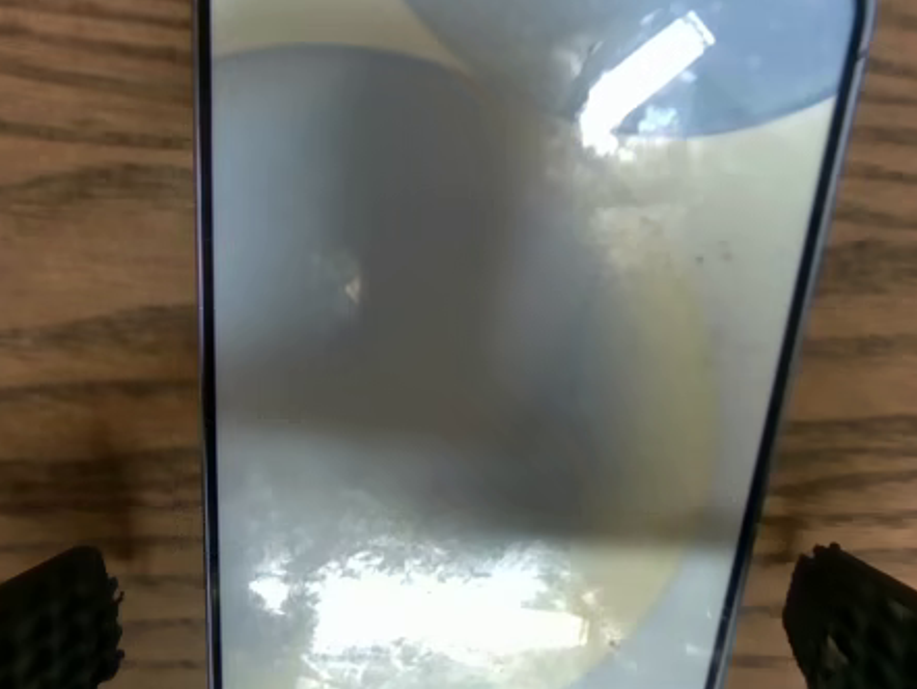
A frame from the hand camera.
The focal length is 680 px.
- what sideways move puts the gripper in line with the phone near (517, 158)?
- It's 1.1 centimetres right.
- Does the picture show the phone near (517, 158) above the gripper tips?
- Yes.
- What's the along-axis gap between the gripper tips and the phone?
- 1.8 centimetres from the fingertips.
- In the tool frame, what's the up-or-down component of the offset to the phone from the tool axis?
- 5.6 centimetres up in the wrist view.
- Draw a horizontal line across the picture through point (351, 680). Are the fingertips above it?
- Yes.
